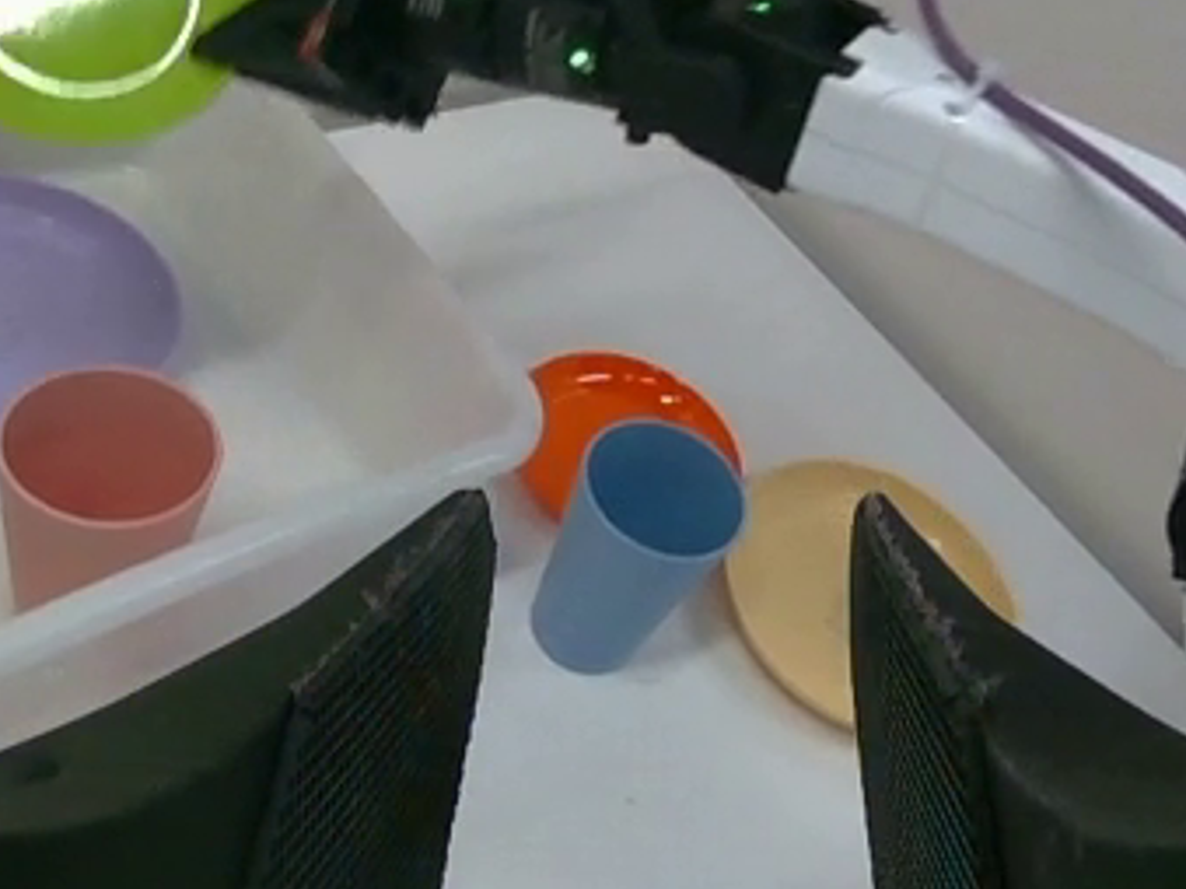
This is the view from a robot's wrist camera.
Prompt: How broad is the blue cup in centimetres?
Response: 7.5 centimetres

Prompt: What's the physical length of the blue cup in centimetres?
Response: 13.7 centimetres

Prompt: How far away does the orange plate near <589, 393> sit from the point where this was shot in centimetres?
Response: 86.7 centimetres

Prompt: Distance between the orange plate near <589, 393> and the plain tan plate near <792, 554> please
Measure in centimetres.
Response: 16.2 centimetres

